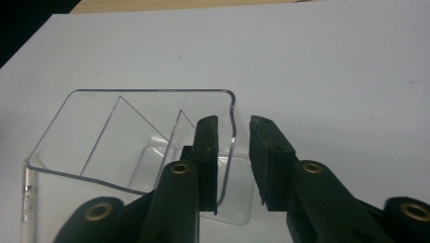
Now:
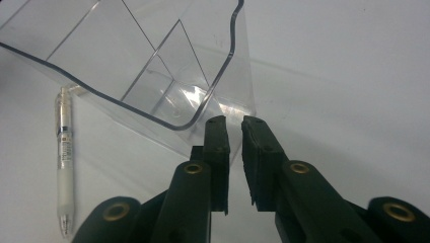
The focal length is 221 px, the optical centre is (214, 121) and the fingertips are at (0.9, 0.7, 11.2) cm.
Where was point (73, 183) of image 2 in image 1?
[34, 233]
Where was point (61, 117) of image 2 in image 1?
[26, 178]
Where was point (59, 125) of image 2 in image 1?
[24, 185]
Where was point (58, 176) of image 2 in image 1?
[21, 228]
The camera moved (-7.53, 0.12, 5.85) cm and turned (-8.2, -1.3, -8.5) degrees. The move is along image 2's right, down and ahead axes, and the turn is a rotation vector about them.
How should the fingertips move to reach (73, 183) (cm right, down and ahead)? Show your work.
In image 1: (34, 233)
Lens distortion: small
Corrected for the turn = (34, 233) rotated by (8.2, 1.3, 8.5) degrees = (40, 169)
Parallax in x = 40 - 73 = -33 px
Pixels from centre = 40 - 214 = -174 px
Depth = (focal length · move right - pixels from centre · move ahead) / parallax = (221 · (-7.53) - (-174) · 5.85) / (-33) = (-1664.13 - (-1017.9)) / (-33) = -646.23 / (-33) = 19.6 cm
Right of the camera = (x - centre x) · depth / focal length = (73 - 214) · 19.6 / 221 = -12.5 cm
Down from the camera = (y - centre y) · depth / focal length = (183 - 121) · 19.6 / 221 = 5.5 cm
Offset = (right, down, depth) - fingertips = (-12.5, 5.5, 19.6) - (0.9, 0.7, 11.2) = (-13.4, 4.8, 8.4) cm
If I closed now, would that point be between the fingertips? no
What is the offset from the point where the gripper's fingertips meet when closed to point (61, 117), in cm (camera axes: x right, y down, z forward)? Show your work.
In image 1: (26, 178)
Lens distortion: small
Corrected for the turn = (26, 178) rotated by (8.2, 1.3, 8.5) degrees = (34, 118)
Parallax in x = 34 - 61 = -27 px
Pixels from centre = 34 - 214 = -180 px
Depth = (focal length · move right - pixels from centre · move ahead) / parallax = (221 · (-7.53) - (-180) · 5.85) / (-27) = (-1664.13 - (-1053)) / (-27) = -611.13 / (-27) = 22.6 cm
Right of the camera ≈ -15.8 cm
Down from the camera ≈ -0.3 cm
Offset = (right, down, depth) - fingertips = (-15.8, -0.3, 22.6) - (0.9, 0.7, 11.2) = (-16.7, -1.0, 11.4) cm
If I closed now, would that point be between the fingertips? no
